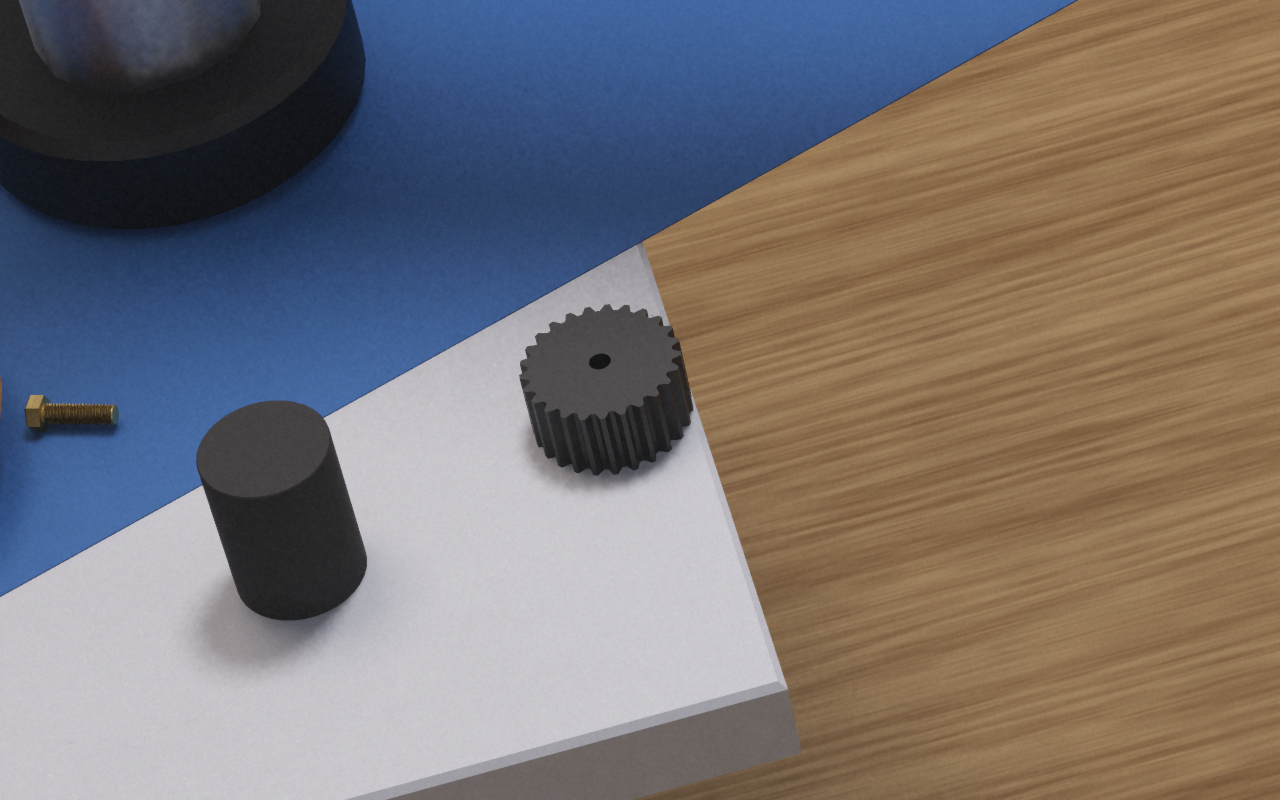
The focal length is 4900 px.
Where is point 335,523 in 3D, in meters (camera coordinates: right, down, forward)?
(-0.081, 0.033, 1.310)

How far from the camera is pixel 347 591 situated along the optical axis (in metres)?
1.325

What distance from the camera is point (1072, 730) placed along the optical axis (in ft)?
6.933

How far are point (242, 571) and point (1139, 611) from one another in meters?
0.901

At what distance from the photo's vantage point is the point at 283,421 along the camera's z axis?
4.296ft

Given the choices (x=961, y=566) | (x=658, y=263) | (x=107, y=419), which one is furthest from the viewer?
(x=658, y=263)

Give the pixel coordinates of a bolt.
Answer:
(66, 413)

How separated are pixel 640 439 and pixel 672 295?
1011 millimetres

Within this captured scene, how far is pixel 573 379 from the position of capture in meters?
1.341

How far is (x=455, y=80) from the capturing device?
4.831ft

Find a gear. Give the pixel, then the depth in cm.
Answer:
(606, 389), 133.6 cm

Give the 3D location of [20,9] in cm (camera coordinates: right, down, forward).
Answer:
(-18.7, -11.8, 147.5)

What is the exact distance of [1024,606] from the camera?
216.9cm

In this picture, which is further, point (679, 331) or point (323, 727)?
point (679, 331)

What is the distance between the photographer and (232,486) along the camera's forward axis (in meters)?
1.295

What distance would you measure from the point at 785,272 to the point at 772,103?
90.7cm

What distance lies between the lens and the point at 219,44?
1439 mm

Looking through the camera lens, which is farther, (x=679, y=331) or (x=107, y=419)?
(x=679, y=331)

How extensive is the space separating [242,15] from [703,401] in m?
0.870
